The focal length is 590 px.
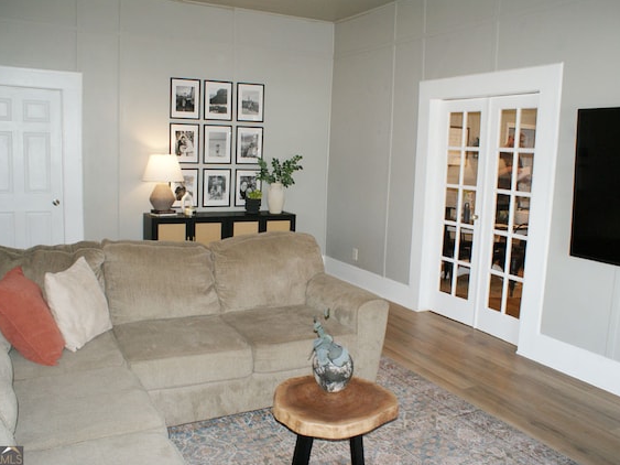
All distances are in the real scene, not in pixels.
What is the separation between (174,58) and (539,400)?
15.7ft

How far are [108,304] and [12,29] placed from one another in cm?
341

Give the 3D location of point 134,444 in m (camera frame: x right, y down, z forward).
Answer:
(-0.64, 0.77, 2.13)

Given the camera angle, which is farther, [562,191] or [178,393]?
[562,191]

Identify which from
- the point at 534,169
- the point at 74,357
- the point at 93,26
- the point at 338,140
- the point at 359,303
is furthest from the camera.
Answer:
the point at 338,140

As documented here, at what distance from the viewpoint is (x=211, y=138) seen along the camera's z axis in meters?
6.52

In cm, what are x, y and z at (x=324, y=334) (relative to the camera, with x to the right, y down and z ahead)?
(6, 44, 252)

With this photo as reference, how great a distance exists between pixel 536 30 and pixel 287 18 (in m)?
3.23

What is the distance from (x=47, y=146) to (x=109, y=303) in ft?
9.54

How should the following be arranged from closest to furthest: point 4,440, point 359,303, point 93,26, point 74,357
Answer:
point 4,440, point 74,357, point 359,303, point 93,26

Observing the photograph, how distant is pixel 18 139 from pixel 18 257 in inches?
108

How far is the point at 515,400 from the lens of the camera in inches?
145

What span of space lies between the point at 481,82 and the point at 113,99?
3584 millimetres

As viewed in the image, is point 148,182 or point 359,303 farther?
point 148,182

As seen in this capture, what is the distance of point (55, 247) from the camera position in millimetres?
3513

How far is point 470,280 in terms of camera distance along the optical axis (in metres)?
5.16

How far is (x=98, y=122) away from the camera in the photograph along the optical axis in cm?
592

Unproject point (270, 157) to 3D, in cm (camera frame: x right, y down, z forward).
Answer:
(-47, -89, 691)

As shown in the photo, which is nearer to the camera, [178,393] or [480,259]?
[178,393]

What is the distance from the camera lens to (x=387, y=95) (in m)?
6.08

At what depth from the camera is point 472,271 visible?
5.13 meters

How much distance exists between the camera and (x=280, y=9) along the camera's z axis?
6405 mm

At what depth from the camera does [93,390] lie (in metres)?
2.54
